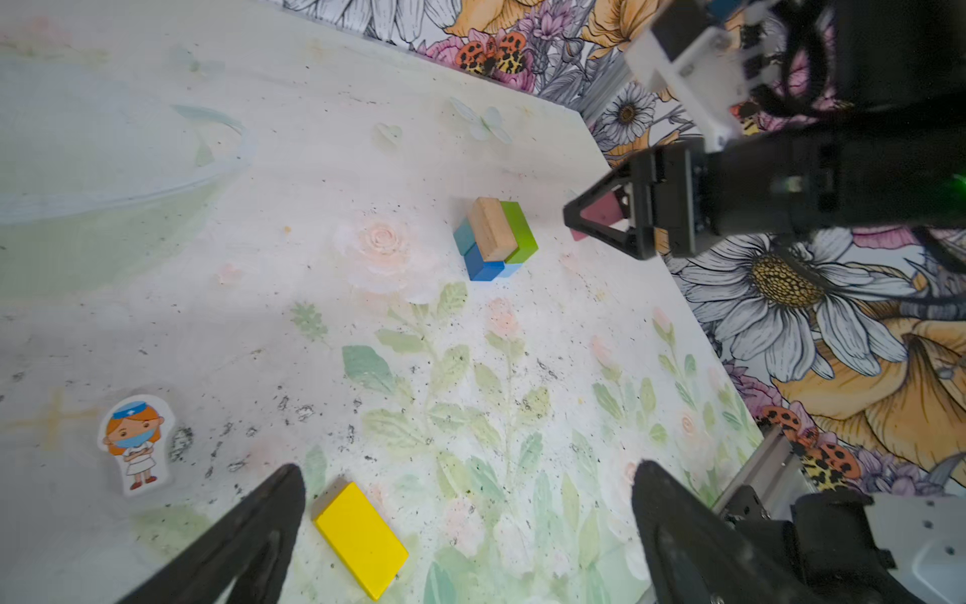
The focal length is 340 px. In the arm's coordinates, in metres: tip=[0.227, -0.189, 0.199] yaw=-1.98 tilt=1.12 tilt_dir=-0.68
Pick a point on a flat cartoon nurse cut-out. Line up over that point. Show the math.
Flat cartoon nurse cut-out: at (134, 444)
Where the gripper would land: (336, 514)
Offset right in the image ≈ -0.115 m
Offset up in the image ≈ 0.029 m
Image right, in the arm's axes = (cos(yaw), sin(yaw)) = (cos(-1.98), sin(-1.98)) = (-0.398, -0.917)
Image up, in the arm's axes = (-sin(yaw), cos(yaw)) = (0.917, -0.398)
Move = offset right × image right + offset up × image up = -0.115 × (-0.398, -0.917) + 0.029 × (0.917, -0.398) = (0.072, 0.094) m
Target = tip + move = (0.227, -0.189) + (0.072, 0.094) = (0.299, -0.095) m
Distance to move = √(0.072² + 0.094²) = 0.118 m
Already lined up (within 0.02 m)? 0.118 ≥ 0.02, so no
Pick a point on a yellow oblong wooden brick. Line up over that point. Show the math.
Yellow oblong wooden brick: at (360, 539)
Where the gripper would land: (336, 514)
Offset right in the image ≈ 0.018 m
Offset up in the image ≈ -0.013 m
Image right, in the arm's axes = (cos(yaw), sin(yaw)) = (cos(-1.98), sin(-1.98)) = (-0.398, -0.917)
Image up, in the arm's axes = (-sin(yaw), cos(yaw)) = (0.917, -0.398)
Move = offset right × image right + offset up × image up = 0.018 × (-0.398, -0.917) + (-0.013) × (0.917, -0.398) = (-0.019, -0.011) m
Target = tip + move = (0.227, -0.189) + (-0.019, -0.011) = (0.208, -0.200) m
Distance to move = √((-0.019)² + (-0.011)²) = 0.022 m
Already lined up (within 0.02 m)? 0.022 ≥ 0.02, so no
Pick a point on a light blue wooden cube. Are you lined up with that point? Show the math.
Light blue wooden cube: at (509, 270)
Where the gripper would land: (336, 514)
Offset right in the image ≈ 0.146 m
Offset up in the image ≈ 0.230 m
Image right, in the arm's axes = (cos(yaw), sin(yaw)) = (cos(-1.98), sin(-1.98)) = (-0.398, -0.917)
Image up, in the arm's axes = (-sin(yaw), cos(yaw)) = (0.917, -0.398)
Move = offset right × image right + offset up × image up = 0.146 × (-0.398, -0.917) + 0.230 × (0.917, -0.398) = (0.153, -0.225) m
Target = tip + move = (0.227, -0.189) + (0.153, -0.225) = (0.380, -0.414) m
Distance to move = √(0.153² + (-0.225)²) = 0.272 m
Lined up (within 0.02 m)? 0.272 ≥ 0.02, so no
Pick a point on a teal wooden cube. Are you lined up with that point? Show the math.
Teal wooden cube: at (462, 236)
Where the gripper would land: (336, 514)
Offset right in the image ≈ 0.086 m
Offset up in the image ≈ 0.256 m
Image right, in the arm's axes = (cos(yaw), sin(yaw)) = (cos(-1.98), sin(-1.98)) = (-0.398, -0.917)
Image up, in the arm's axes = (-sin(yaw), cos(yaw)) = (0.917, -0.398)
Move = offset right × image right + offset up × image up = 0.086 × (-0.398, -0.917) + 0.256 × (0.917, -0.398) = (0.201, -0.181) m
Target = tip + move = (0.227, -0.189) + (0.201, -0.181) = (0.428, -0.370) m
Distance to move = √(0.201² + (-0.181)²) = 0.270 m
Lined up (within 0.02 m)? 0.270 ≥ 0.02, so no
